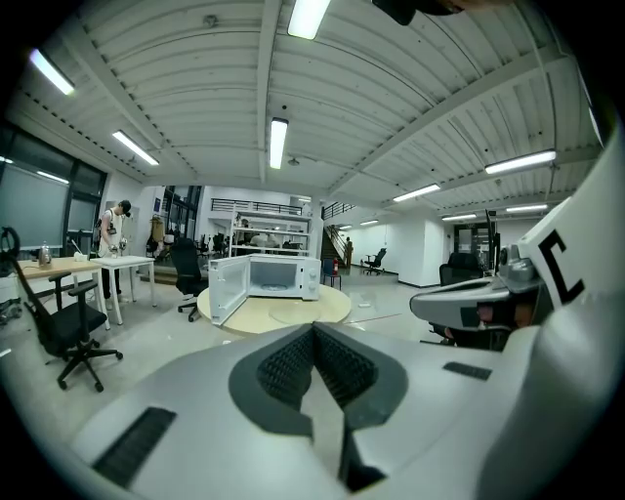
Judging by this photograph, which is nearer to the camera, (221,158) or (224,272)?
(224,272)

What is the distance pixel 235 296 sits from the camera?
674 mm

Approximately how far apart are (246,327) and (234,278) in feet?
0.815

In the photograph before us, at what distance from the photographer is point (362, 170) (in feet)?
9.022

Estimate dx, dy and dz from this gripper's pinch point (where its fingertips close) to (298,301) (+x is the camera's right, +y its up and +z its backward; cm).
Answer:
(-8.3, -24.4, -74.2)

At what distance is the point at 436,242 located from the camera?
4.184 m

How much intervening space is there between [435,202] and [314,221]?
389.5 centimetres

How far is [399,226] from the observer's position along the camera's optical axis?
4.838 metres

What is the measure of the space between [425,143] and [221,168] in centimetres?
433.6

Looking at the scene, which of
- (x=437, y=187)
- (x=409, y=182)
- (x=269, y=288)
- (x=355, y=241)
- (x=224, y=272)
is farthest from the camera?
(x=355, y=241)

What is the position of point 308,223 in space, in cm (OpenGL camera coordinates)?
(-8.1, 81.4, -419.4)

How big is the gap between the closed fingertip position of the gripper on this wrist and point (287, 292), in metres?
0.814

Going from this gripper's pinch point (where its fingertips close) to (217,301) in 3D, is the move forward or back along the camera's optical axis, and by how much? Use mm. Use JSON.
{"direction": "forward", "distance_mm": 379}

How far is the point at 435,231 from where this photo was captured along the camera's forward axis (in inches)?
164.27

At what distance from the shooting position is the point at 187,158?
2444 mm

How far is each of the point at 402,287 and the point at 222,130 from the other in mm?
5971

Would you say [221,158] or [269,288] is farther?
[221,158]

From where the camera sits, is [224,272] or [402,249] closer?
[224,272]

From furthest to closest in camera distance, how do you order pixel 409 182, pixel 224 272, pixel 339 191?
pixel 339 191 → pixel 409 182 → pixel 224 272

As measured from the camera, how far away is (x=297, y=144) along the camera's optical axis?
7.602ft

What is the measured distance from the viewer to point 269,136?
198.0cm

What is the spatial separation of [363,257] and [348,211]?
1.869 m

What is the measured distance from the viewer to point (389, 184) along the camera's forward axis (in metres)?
3.355

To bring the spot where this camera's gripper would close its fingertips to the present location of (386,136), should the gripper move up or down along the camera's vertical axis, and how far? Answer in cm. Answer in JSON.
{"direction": "up", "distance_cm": 190.3}

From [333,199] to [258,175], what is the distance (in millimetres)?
2257

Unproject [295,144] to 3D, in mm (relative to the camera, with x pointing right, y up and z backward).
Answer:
(-279, 1943, -2320)

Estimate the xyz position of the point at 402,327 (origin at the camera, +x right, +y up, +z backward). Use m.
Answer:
(1.430, -1.190, -1.937)
